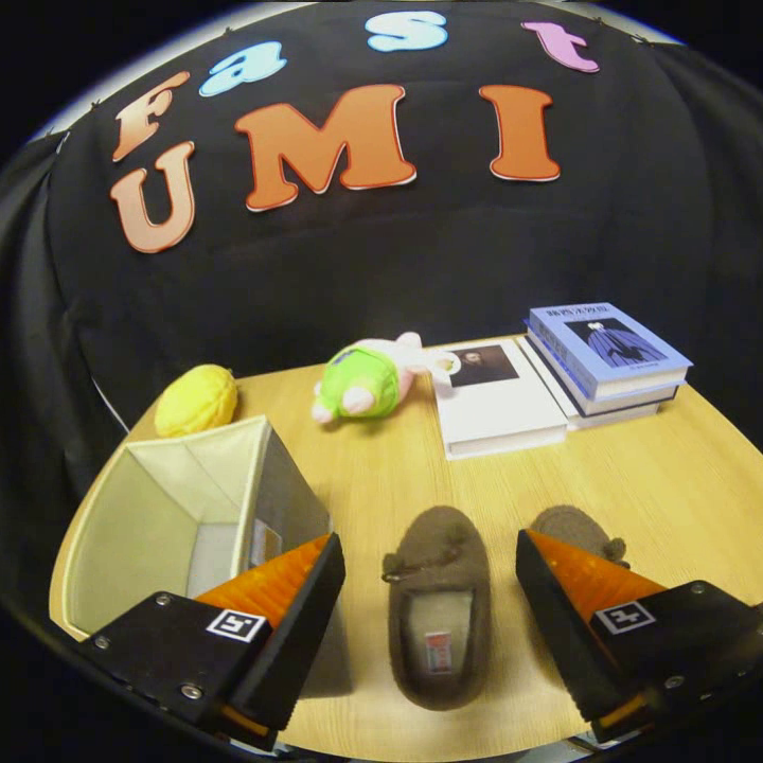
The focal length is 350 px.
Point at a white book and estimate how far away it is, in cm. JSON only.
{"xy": [499, 414], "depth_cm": 45.0}
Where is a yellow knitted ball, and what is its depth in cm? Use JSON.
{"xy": [198, 401], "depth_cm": 48.6}
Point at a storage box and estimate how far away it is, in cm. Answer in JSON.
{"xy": [202, 504], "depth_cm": 31.5}
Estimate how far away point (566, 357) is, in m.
0.46
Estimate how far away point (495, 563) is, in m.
0.30
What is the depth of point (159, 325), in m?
0.68
